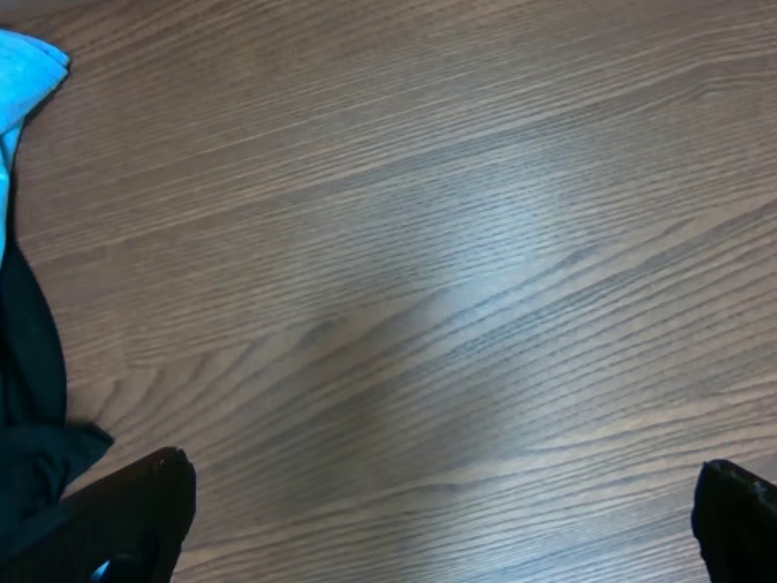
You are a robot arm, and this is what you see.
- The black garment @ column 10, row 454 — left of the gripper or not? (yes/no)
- Yes.
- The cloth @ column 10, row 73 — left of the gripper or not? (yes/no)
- Yes.
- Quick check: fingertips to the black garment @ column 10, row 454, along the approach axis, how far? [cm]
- It's 17.0 cm.
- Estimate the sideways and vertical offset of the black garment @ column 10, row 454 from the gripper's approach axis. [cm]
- Shift 26.7 cm left and 15.4 cm down.
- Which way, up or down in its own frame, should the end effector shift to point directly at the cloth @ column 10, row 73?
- Move the gripper up.
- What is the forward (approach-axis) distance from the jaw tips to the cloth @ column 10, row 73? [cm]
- The cloth @ column 10, row 73: 30.2 cm.
